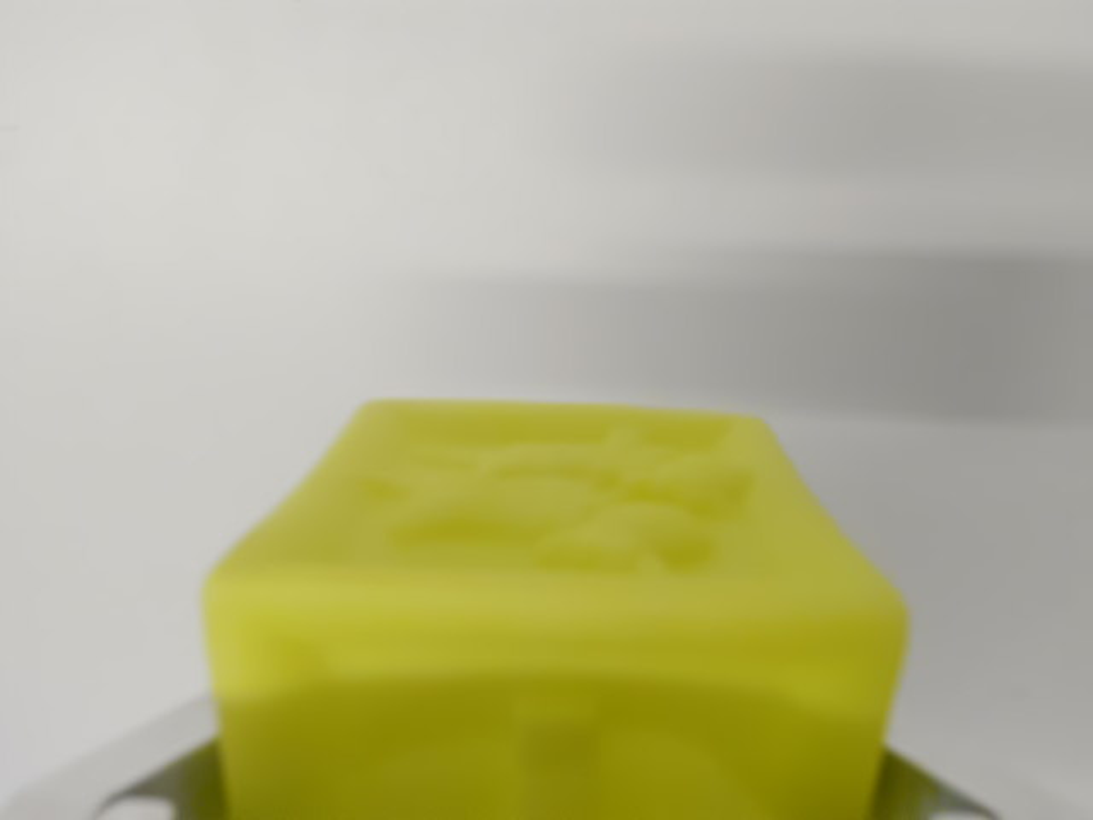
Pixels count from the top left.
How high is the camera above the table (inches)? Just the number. 12
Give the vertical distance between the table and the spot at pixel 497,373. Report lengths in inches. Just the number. 0
